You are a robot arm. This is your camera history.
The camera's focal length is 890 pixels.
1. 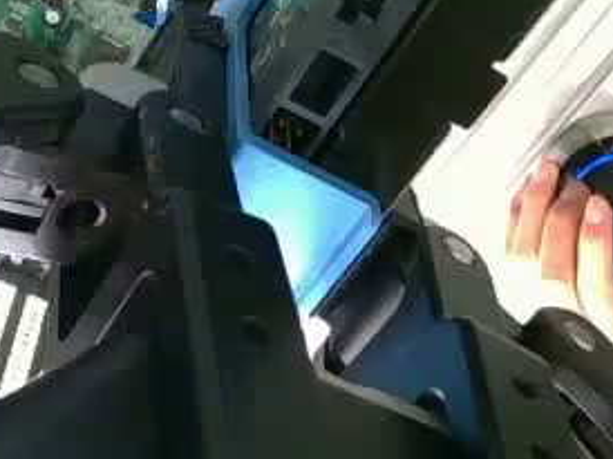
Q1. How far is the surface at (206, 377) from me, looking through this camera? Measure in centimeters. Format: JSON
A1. {"result_cm": 7.4}

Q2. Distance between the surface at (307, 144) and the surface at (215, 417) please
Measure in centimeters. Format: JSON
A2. {"result_cm": 7.0}

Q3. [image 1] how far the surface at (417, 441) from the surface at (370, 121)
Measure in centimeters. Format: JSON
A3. {"result_cm": 5.6}

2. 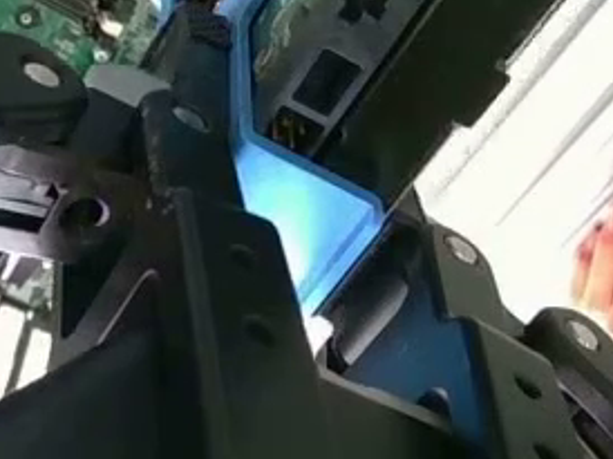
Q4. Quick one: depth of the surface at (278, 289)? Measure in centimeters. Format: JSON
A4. {"result_cm": 8.8}

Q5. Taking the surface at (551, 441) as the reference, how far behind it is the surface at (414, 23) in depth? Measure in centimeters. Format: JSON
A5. {"result_cm": 3.1}

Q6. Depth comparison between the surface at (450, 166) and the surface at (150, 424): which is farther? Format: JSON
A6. {"result": "surface at (450, 166)"}

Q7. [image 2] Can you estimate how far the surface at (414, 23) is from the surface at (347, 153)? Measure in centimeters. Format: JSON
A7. {"result_cm": 2.2}

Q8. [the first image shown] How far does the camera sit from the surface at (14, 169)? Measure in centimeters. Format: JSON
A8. {"result_cm": 9.9}

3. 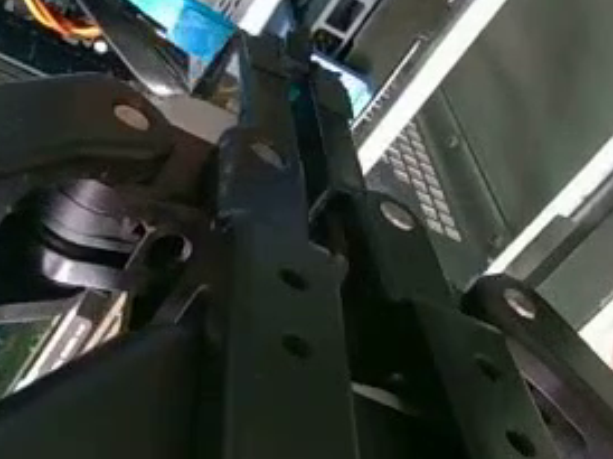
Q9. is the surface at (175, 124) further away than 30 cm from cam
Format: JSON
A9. {"result": false}

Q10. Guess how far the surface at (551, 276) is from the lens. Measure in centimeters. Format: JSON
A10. {"result_cm": 21.1}

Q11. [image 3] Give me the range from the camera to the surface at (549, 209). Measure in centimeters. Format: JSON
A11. {"result_cm": 20.8}

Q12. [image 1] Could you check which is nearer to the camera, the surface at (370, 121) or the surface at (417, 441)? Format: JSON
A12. {"result": "surface at (417, 441)"}

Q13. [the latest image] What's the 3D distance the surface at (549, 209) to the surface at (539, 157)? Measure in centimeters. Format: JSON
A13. {"result_cm": 5.5}

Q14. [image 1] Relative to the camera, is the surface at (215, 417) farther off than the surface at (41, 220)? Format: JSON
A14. {"result": false}

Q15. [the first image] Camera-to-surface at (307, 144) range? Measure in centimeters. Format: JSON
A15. {"result_cm": 13.4}

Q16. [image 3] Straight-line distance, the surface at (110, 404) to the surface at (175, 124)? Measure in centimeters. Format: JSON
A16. {"result_cm": 5.5}

